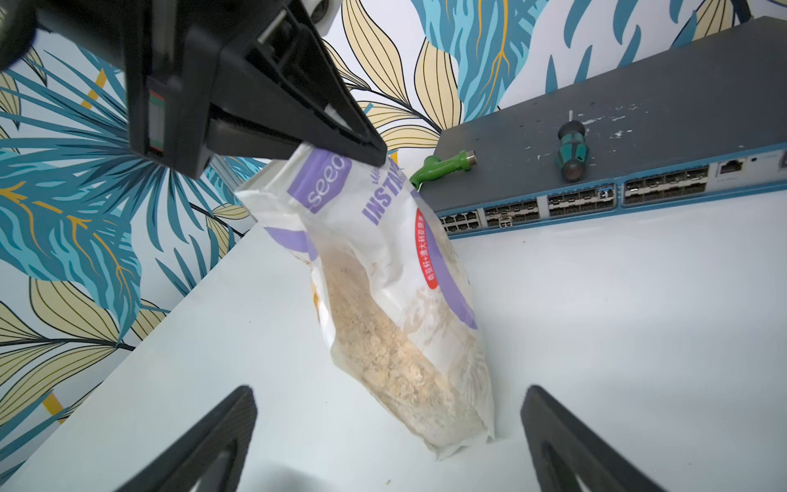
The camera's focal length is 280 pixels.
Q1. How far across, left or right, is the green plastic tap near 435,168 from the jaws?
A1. 7 cm right

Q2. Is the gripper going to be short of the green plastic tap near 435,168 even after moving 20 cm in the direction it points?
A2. Yep

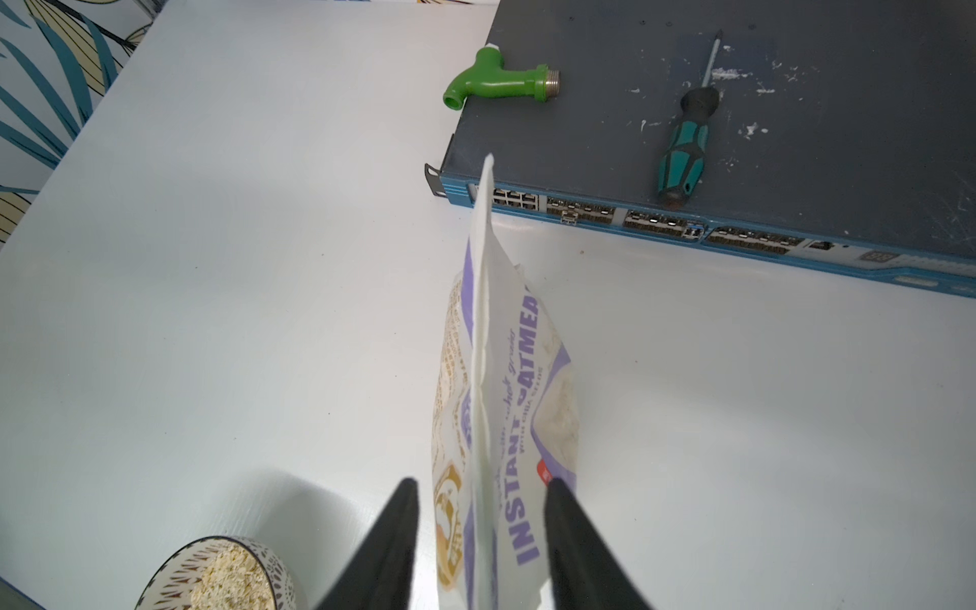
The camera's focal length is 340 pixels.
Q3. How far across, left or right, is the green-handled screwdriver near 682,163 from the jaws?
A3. 14 cm right

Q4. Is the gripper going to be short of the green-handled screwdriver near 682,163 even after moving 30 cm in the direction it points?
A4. Nope

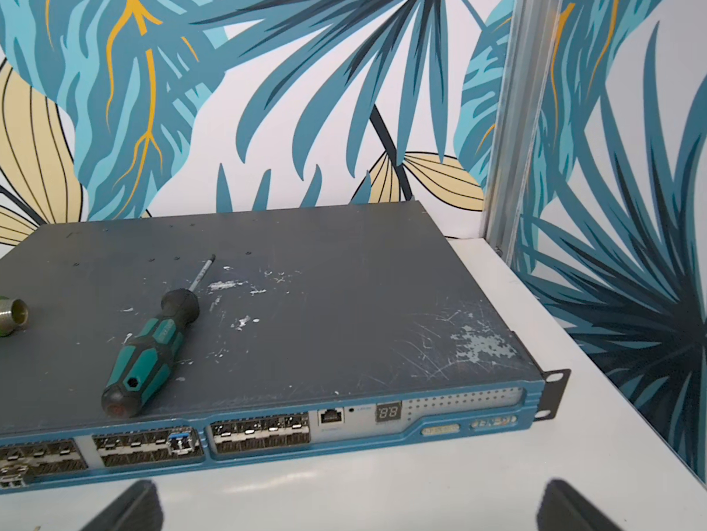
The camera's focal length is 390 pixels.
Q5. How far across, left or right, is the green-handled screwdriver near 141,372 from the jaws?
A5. 12 cm left

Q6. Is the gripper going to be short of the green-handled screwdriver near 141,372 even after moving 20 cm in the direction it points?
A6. Nope

